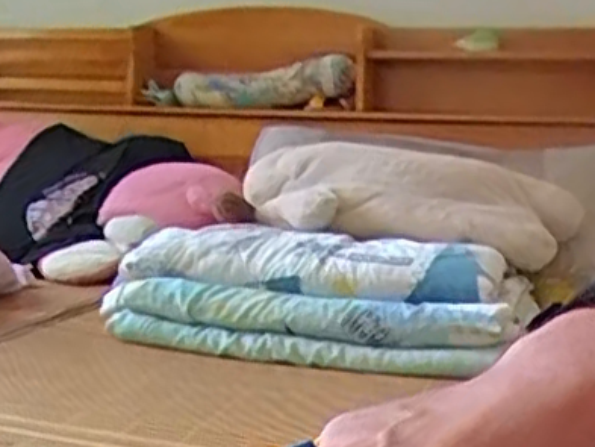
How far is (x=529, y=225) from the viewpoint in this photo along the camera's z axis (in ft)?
3.98

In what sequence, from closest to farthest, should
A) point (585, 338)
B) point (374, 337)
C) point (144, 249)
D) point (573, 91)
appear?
point (585, 338) < point (374, 337) < point (144, 249) < point (573, 91)

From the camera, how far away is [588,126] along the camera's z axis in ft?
5.21

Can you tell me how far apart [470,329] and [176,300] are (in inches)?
13.79

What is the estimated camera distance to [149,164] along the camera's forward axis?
164.1 cm

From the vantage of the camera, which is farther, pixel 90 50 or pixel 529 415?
pixel 90 50

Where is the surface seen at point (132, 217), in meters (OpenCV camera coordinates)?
(-0.267, -0.010, 1.486)

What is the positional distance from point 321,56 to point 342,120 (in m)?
0.15

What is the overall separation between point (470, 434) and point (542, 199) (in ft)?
3.58

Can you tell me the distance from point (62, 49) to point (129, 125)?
0.27 metres

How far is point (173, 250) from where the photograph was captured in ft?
3.71

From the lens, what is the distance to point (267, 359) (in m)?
1.02

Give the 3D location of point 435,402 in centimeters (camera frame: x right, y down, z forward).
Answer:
(4.8, 6.2, 31.2)

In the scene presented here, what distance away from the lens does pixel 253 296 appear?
3.511 feet

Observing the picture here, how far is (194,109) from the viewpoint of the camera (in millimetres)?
1681

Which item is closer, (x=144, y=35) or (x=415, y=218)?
(x=415, y=218)

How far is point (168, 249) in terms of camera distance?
1133 millimetres

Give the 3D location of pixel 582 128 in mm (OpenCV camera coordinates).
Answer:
(502, -168, 1584)

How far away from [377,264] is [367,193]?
19.2 cm

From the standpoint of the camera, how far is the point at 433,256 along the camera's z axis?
3.490 feet

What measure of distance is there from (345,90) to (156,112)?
1.206 ft

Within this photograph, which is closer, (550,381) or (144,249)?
(550,381)

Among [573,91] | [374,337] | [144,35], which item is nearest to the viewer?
[374,337]
